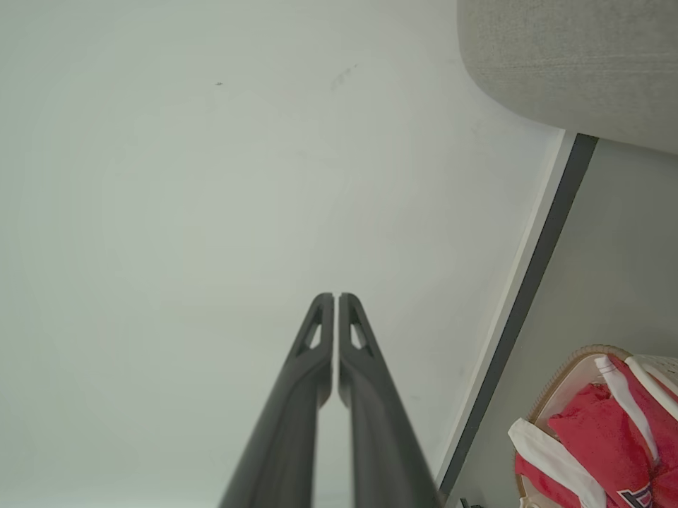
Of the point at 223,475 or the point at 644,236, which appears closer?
the point at 644,236

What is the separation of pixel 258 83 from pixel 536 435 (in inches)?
23.68

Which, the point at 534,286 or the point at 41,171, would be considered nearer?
the point at 41,171

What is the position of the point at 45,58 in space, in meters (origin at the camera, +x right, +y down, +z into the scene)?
(-0.377, -0.253, 0.438)

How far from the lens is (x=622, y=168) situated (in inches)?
20.18

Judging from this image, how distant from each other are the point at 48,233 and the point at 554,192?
2.704 feet

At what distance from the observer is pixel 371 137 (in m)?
0.52

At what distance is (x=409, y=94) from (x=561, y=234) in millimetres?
378

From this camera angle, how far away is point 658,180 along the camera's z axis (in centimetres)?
45.5

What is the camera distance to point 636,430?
0.32 meters

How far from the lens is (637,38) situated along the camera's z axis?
0.540 ft

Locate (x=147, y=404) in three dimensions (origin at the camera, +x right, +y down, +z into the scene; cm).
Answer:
(-40.6, 31.8, 69.2)

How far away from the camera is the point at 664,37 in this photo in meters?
0.15

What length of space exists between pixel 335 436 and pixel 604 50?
0.80m

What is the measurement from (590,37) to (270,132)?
399mm

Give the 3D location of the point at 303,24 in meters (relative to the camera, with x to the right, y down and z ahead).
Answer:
(-0.047, -0.296, 0.458)

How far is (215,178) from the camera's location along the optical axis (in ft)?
1.72

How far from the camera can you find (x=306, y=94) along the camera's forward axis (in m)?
0.49

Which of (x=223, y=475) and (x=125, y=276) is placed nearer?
(x=125, y=276)

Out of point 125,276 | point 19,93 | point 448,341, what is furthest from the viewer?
point 448,341

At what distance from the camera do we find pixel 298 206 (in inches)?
21.85

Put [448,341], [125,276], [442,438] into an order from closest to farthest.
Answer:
[125,276] → [448,341] → [442,438]

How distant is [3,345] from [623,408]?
955mm
